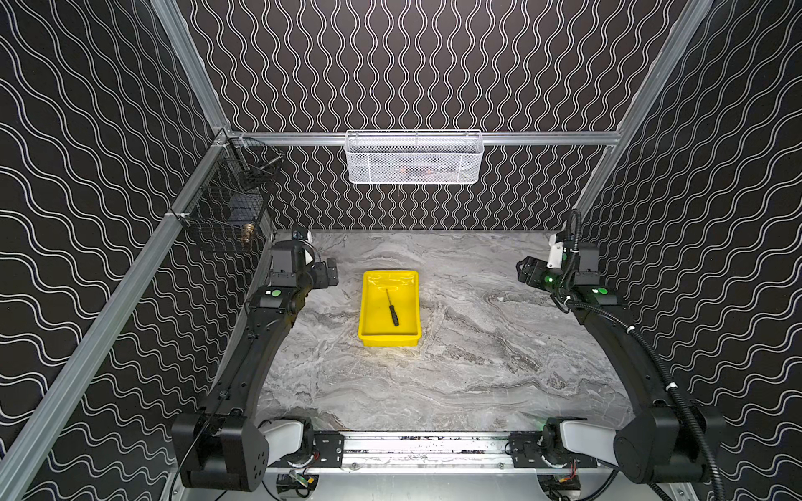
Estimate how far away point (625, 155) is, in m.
0.951
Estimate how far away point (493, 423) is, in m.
0.808
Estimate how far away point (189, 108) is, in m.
0.806
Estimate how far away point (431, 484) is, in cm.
72.0
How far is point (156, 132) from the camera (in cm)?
68.9
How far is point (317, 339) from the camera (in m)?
0.948
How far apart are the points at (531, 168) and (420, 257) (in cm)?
48.8
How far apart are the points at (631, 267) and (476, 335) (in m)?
0.491
